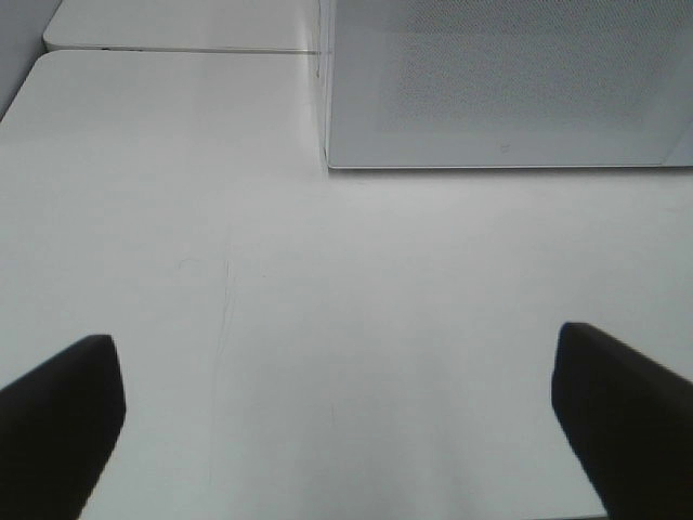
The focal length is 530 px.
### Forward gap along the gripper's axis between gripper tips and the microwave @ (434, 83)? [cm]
36.4 centimeters ahead.

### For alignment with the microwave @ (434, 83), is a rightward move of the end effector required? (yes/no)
Yes

